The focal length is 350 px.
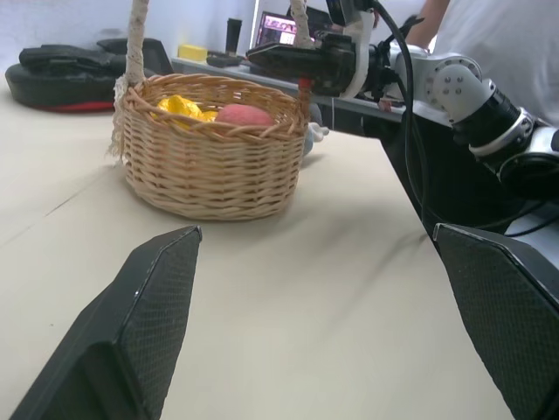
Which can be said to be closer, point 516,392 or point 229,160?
point 516,392

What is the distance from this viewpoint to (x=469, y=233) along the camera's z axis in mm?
86

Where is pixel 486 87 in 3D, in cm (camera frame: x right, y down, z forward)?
(20.4, -12.2, 33.6)

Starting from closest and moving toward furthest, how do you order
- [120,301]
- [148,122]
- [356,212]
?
1. [120,301]
2. [148,122]
3. [356,212]

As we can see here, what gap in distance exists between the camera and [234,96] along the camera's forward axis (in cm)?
44.4

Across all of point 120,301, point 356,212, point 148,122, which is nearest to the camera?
point 120,301

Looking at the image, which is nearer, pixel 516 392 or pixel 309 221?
pixel 516 392

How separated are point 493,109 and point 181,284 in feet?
1.211

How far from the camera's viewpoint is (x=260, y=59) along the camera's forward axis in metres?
0.306

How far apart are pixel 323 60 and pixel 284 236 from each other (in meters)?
0.163

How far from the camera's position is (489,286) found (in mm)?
76

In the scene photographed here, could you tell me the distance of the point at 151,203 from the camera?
1.063 feet

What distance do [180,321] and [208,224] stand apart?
24.5cm

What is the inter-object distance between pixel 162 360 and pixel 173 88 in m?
0.395

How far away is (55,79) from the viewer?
520 mm

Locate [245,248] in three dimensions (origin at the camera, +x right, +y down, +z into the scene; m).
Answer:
(-0.029, 0.033, 0.305)

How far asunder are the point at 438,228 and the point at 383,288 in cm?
21.6

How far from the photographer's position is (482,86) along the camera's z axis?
0.334 meters

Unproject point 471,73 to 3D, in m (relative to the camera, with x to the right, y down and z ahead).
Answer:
(0.183, -0.131, 0.326)

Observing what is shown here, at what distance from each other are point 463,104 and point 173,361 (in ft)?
1.197

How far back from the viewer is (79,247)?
26.7cm

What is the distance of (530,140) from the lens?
351 mm

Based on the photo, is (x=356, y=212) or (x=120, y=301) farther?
(x=356, y=212)
